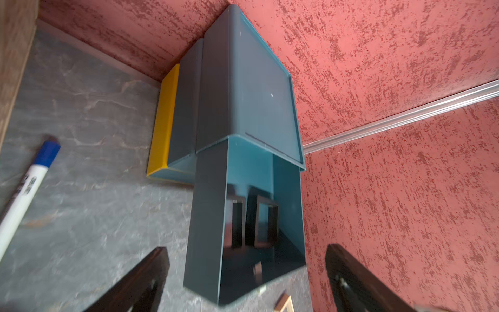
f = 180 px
* **depth of the blue cap (centimeters):** 22.3
* **the blue cap lateral side:** left
